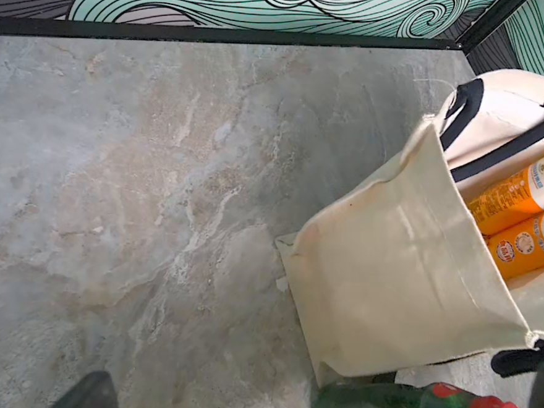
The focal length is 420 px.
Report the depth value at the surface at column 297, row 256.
17.8 inches
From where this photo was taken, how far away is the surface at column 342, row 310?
15.4 inches
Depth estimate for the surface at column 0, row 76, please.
16.9 inches
